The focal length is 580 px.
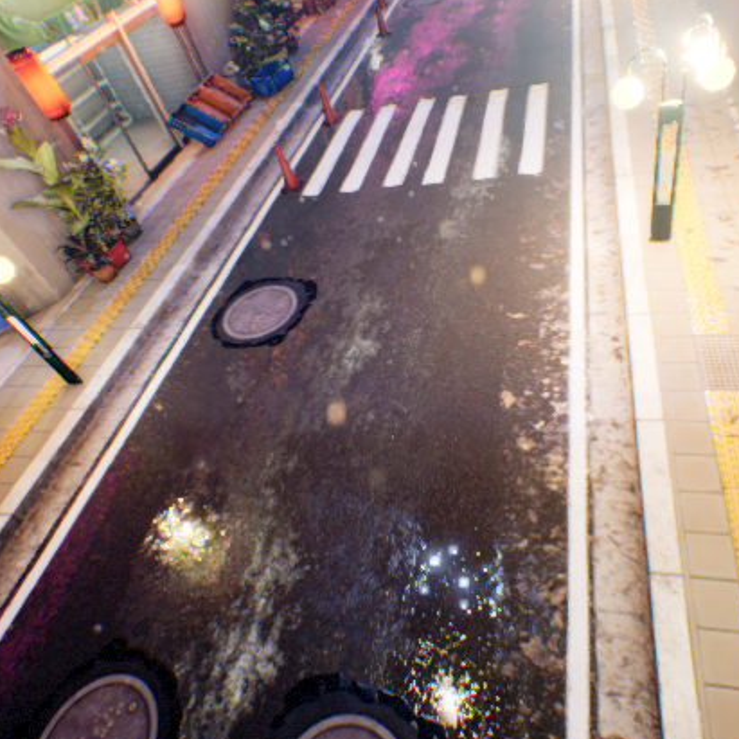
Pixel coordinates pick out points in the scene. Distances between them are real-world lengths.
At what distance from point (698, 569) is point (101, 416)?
6646 millimetres

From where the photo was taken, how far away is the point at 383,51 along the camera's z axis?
13.9 m

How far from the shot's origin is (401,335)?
6.93 metres

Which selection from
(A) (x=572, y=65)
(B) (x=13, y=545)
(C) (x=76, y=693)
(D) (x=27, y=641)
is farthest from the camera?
(A) (x=572, y=65)

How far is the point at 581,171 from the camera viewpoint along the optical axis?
818 centimetres

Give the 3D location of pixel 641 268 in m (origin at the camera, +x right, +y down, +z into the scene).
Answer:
(3.10, -1.15, 6.25)

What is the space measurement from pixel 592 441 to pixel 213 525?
3.75 meters

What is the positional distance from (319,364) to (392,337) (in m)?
0.94

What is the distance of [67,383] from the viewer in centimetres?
776

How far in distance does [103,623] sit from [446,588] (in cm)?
314

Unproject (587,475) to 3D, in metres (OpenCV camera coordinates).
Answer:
(1.96, 0.94, 5.07)

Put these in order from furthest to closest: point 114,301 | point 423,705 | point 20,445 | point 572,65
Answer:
point 572,65 > point 114,301 > point 20,445 > point 423,705

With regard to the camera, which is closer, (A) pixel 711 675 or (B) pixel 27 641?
(A) pixel 711 675

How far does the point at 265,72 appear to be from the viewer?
13403 mm

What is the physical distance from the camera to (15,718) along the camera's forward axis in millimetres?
5205

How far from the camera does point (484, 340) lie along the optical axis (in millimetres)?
6494

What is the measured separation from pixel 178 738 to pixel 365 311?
4.67m

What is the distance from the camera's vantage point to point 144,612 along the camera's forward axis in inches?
216

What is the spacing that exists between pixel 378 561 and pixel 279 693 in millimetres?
1212

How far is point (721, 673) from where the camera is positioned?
3.69 metres

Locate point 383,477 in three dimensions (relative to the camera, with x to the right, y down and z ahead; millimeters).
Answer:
(164, 1033, 5686)

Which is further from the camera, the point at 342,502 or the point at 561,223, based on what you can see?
the point at 561,223

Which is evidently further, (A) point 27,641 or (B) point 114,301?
(B) point 114,301
